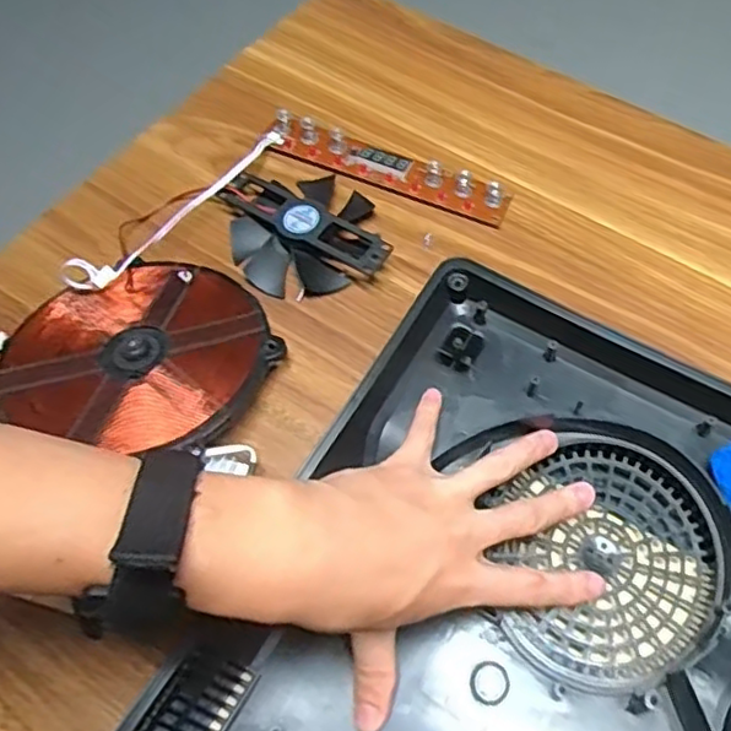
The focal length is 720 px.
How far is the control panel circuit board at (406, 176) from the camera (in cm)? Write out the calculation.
Endpoints: (273, 129), (508, 208)
Physical size: about 19.3 cm
Size in pixels = sqrt((508 - 273)^2 + (208 - 129)^2) = 248 px
Distance = focal length * physical size / size in pixels = 720 * 19.3 / 248 = 56.0 cm
